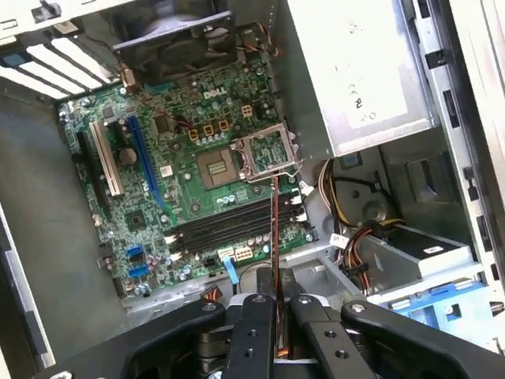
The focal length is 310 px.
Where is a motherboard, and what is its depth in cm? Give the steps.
Position in the image: (176, 158)
Edges: (88, 202), (294, 145)
Span in the image = sqrt((294 - 88)^2 + (202 - 145)^2) = 214 px
Physical span: about 24.9 cm
Distance = focal length * physical span / span in the image = 310 * 24.9 / 214 = 36.1 cm
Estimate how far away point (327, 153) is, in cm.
24.4
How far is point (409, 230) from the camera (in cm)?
30.7
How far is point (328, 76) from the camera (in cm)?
22.4
